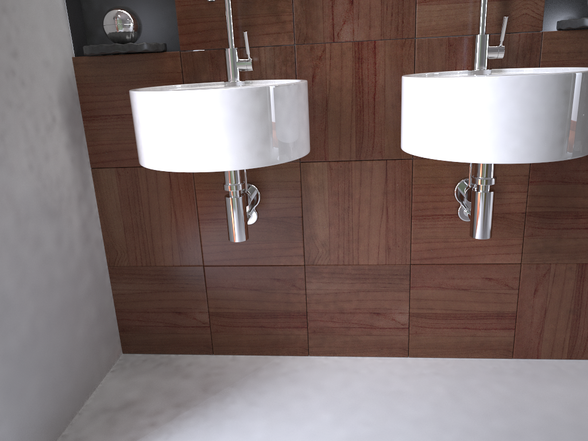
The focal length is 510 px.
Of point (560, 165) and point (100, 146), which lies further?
point (100, 146)

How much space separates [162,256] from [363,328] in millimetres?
669

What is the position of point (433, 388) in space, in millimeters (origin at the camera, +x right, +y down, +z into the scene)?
(399, 481, 1458)

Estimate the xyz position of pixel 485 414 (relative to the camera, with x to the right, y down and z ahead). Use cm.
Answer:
(50, 51, 134)

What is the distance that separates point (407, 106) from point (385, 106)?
263 mm

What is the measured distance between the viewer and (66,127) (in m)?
1.40

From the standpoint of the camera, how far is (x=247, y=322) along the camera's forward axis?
163cm

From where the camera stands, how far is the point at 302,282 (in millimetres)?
1567

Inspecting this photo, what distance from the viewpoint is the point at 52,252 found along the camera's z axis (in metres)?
1.32

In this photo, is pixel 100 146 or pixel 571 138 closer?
pixel 571 138

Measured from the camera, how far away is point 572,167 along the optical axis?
1.38 metres

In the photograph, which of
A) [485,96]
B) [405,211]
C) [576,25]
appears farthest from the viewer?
[405,211]

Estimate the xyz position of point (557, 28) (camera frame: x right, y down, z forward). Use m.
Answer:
(0.67, -0.49, 1.30)

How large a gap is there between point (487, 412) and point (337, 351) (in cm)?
48

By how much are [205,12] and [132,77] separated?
28 centimetres

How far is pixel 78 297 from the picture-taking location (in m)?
1.45

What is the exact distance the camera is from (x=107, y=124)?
4.85 feet

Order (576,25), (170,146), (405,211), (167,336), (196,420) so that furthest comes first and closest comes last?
(167,336)
(405,211)
(196,420)
(576,25)
(170,146)

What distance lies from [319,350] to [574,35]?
1138mm

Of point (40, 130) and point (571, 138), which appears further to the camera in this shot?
point (40, 130)

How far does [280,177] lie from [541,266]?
80 cm

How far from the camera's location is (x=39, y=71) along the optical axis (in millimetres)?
1278

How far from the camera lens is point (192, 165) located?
1.06 metres
